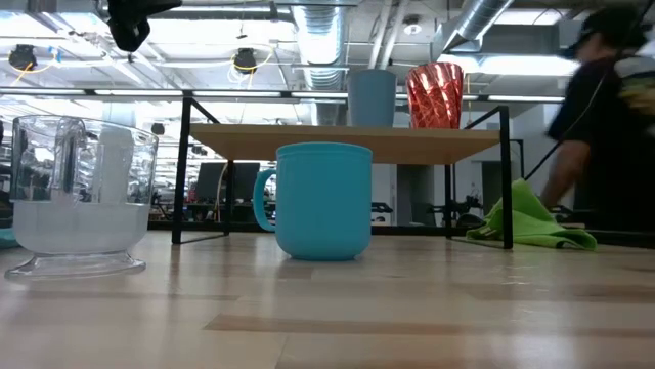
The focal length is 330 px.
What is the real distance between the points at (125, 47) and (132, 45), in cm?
1.0
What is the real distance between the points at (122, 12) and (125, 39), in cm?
3.9
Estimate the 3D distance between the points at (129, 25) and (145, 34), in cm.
5.6
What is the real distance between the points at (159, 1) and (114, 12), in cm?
6.1
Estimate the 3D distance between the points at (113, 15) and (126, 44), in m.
0.036
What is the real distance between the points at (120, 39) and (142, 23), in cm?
5.6
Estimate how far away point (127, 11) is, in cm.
41.9
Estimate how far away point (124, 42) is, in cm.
45.2
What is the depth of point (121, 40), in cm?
45.0
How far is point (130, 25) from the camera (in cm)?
43.5
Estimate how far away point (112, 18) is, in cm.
43.3
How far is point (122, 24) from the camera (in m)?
0.441
